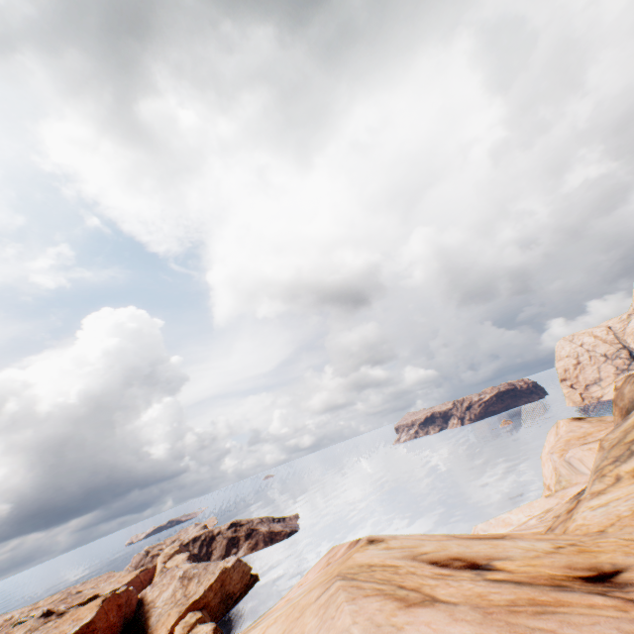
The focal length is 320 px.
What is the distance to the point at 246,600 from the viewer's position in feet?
216

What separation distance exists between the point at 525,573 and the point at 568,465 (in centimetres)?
1865

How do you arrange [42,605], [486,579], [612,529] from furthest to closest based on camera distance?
[42,605], [612,529], [486,579]

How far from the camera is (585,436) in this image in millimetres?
23766

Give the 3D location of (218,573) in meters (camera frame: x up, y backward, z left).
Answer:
(-52.46, -64.94, 20.19)

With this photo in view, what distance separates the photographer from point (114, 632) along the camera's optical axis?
5944cm

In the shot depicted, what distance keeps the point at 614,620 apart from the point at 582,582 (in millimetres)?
1177

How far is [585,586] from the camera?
371cm

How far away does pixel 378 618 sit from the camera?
3.09m

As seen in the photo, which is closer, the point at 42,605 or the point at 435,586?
the point at 435,586

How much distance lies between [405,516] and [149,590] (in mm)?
63482

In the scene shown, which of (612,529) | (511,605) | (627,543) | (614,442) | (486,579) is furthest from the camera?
(614,442)

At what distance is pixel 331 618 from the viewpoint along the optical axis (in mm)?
3400

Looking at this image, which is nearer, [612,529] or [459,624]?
[459,624]

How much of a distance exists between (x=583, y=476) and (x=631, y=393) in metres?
6.84

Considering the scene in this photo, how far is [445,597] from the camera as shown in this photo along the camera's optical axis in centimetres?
353

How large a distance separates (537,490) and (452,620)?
279ft

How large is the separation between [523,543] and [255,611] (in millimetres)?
76219

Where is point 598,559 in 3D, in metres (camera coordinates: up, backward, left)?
(-3.64, -4.77, -4.24)

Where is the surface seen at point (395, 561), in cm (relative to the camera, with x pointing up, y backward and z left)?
(-393, -510, -127)

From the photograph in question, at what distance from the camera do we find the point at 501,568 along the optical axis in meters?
4.54

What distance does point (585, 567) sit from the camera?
443 cm

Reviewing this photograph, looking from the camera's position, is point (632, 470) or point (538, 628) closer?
point (538, 628)
